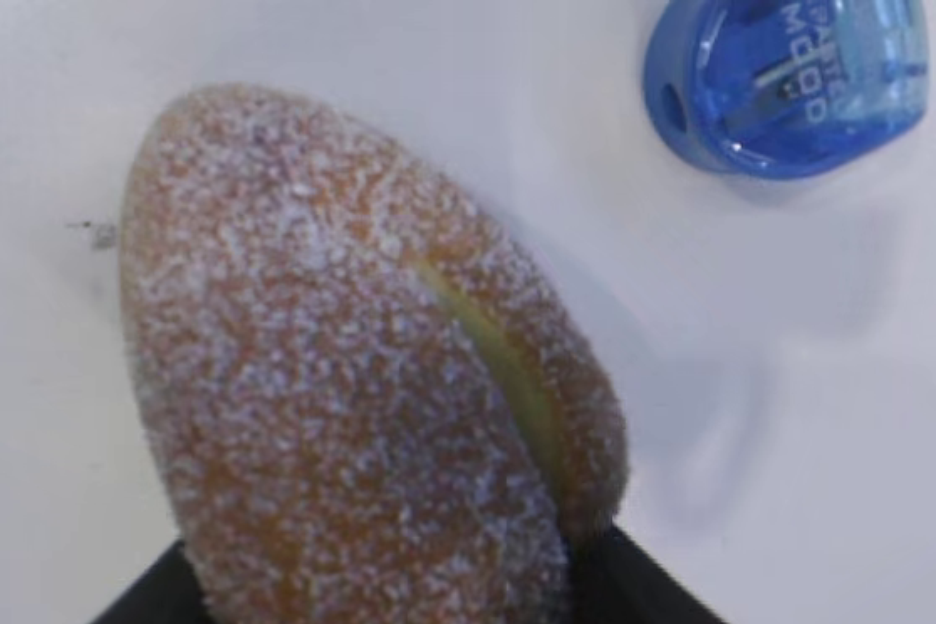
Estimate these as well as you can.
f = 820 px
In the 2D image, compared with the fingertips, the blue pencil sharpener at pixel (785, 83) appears higher.
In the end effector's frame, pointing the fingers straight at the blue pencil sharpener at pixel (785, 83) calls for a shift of 6.2 cm to the right and 6.1 cm up.
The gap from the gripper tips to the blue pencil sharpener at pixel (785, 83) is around 9.3 cm.
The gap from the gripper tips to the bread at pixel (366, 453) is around 3.8 cm.
